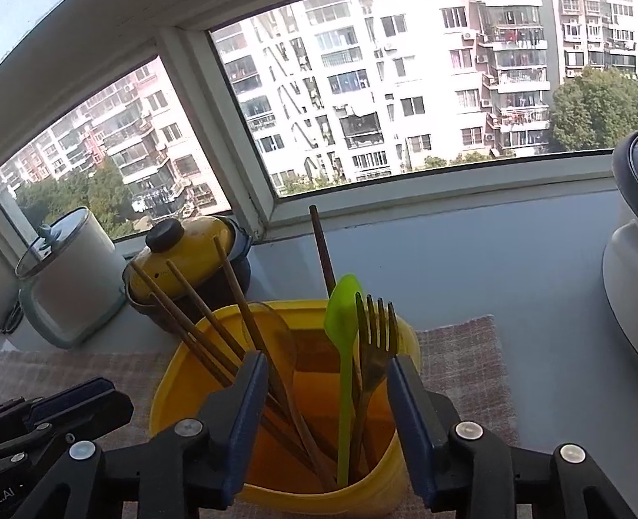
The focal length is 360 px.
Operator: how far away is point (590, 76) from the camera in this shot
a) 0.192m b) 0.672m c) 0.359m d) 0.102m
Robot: c
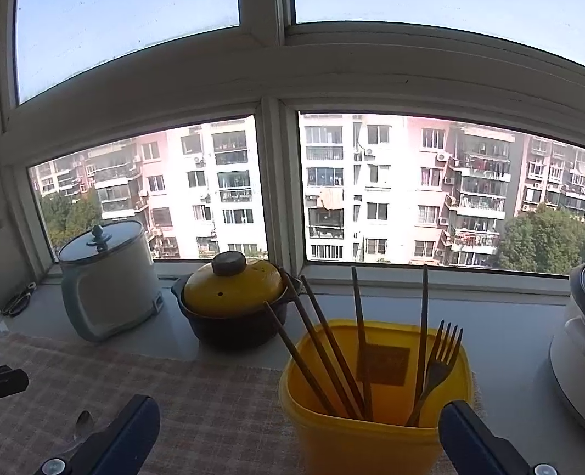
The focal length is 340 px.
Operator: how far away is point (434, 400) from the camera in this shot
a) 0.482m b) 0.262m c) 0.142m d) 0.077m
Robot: b
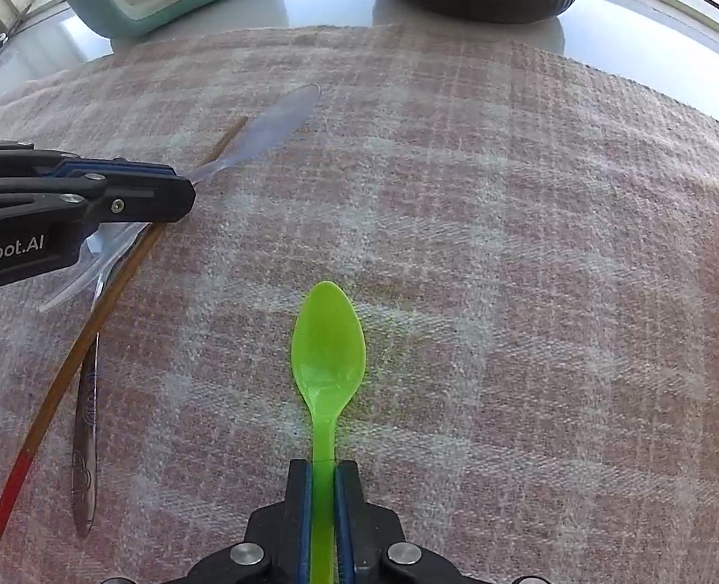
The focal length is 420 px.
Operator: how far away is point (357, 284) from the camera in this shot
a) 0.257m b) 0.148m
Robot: b
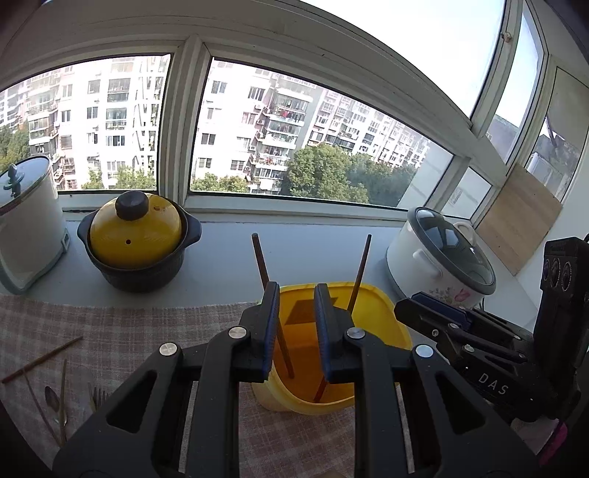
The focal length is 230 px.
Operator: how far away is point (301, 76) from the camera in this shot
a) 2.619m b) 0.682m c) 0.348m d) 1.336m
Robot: c
